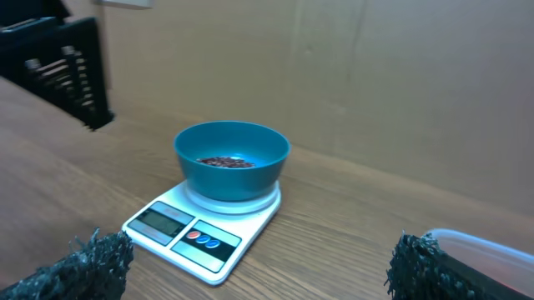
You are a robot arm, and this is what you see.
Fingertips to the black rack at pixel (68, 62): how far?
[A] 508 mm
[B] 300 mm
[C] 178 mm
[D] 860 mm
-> [C] 178 mm
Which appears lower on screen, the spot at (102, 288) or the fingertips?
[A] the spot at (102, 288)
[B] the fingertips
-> [A] the spot at (102, 288)
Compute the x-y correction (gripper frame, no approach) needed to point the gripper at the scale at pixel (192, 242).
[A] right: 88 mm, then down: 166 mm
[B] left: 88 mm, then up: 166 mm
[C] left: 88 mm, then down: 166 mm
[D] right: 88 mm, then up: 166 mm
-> [C] left: 88 mm, then down: 166 mm
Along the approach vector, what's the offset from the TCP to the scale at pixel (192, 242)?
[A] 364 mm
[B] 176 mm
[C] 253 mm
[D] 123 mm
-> [B] 176 mm
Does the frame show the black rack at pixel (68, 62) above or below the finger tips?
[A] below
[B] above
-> [B] above
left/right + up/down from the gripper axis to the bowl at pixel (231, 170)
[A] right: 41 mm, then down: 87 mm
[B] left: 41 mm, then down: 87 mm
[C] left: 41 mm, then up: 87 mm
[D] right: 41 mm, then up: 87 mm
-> [B] left: 41 mm, then down: 87 mm
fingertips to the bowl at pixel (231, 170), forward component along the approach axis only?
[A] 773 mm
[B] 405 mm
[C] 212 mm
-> [C] 212 mm
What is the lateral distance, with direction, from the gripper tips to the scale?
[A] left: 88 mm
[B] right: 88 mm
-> [A] left: 88 mm
